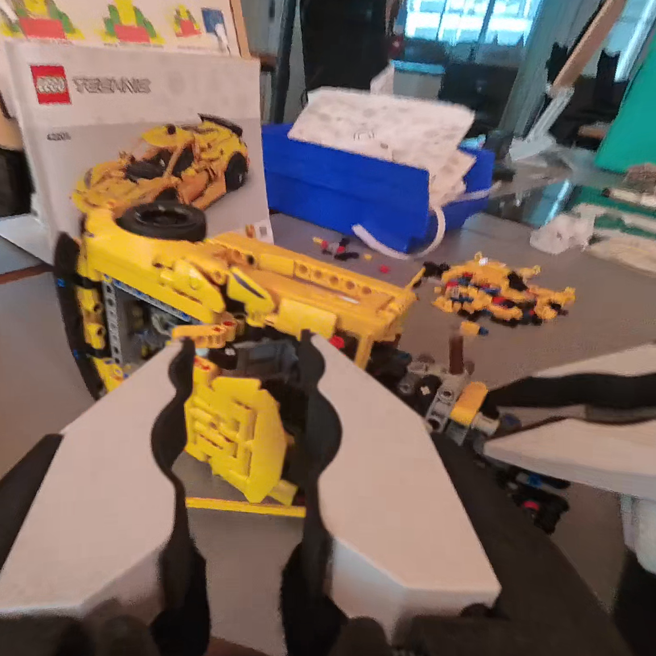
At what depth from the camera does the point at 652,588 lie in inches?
8.64

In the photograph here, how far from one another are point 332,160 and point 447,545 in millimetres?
591

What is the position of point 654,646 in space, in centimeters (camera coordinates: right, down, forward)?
(12.8, 12.9, 19.3)

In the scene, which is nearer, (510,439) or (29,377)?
(510,439)

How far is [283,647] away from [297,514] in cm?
5.9

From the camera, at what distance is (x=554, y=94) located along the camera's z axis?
1500mm

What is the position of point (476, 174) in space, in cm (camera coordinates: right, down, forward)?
(20.1, -21.0, 72.8)

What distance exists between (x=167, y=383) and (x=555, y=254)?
681 millimetres

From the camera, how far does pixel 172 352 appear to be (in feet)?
0.381

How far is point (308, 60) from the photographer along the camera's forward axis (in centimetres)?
139.0

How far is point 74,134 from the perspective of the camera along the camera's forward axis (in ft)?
1.181

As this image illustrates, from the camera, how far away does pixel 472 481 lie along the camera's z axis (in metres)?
0.086

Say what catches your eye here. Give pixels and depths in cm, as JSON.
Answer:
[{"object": "small yellow sub-assembly", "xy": [499, 291], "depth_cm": 52.0}, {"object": "blue bin", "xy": [352, 192], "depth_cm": 61.5}, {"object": "yellow model car", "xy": [240, 287], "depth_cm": 19.0}, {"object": "instruction booklet", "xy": [145, 145], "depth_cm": 41.7}]

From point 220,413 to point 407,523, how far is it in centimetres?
13.5

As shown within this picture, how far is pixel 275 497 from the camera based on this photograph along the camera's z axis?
0.216m

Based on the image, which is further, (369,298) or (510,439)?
(369,298)

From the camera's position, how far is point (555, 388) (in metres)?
0.195
